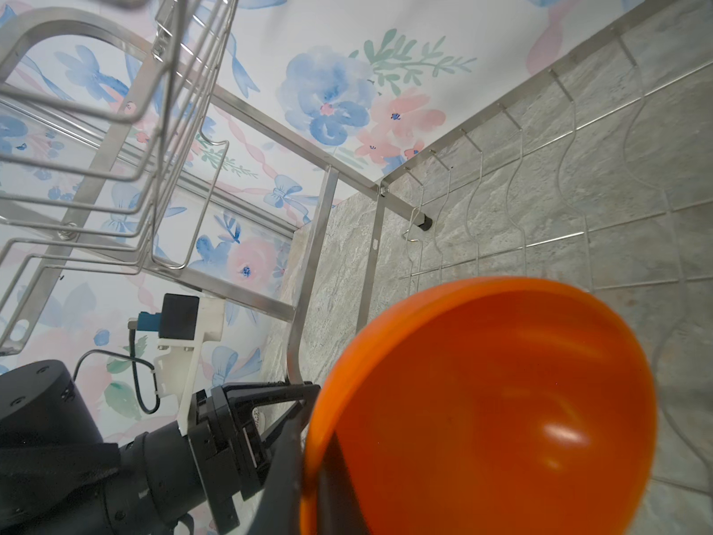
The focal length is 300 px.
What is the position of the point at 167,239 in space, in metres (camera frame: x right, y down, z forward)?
(-0.436, -0.061, 0.630)

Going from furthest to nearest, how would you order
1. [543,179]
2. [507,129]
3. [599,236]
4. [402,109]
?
1. [402,109]
2. [507,129]
3. [543,179]
4. [599,236]

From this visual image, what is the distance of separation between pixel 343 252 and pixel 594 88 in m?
0.355

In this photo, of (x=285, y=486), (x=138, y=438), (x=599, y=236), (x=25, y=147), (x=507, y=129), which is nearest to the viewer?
(x=285, y=486)

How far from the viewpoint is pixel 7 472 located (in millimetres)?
121

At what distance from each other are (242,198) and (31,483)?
25.93 inches

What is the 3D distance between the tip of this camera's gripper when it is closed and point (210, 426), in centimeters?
12.4

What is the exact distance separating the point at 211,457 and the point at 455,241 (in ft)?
0.981

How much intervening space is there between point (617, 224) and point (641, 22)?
0.166 m

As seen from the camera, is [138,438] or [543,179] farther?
[543,179]

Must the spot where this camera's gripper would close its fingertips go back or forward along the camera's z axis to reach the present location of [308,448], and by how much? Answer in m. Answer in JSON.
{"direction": "back", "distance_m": 0.019}

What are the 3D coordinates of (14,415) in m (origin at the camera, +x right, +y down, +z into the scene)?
(-0.170, 0.070, 0.123)

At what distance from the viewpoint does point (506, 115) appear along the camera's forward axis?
0.355m

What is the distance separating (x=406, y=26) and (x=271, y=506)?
0.403m

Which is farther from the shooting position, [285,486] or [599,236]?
[599,236]

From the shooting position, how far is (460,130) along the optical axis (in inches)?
16.07

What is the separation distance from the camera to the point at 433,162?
0.428 m

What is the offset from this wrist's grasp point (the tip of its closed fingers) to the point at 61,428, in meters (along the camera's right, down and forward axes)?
(-0.147, 0.034, 0.050)

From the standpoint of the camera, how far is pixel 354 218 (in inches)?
21.70

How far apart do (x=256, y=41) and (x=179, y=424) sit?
410 millimetres

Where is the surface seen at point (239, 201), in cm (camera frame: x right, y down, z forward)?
(-29.8, -15.7, 71.8)

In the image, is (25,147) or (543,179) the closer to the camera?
(543,179)

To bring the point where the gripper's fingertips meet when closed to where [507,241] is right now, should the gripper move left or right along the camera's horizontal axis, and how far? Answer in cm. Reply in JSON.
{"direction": "right", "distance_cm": 15.4}

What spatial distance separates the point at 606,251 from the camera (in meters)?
0.246

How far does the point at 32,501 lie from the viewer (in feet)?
0.432

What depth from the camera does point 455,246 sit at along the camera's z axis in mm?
351

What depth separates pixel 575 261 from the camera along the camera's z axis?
0.259 metres
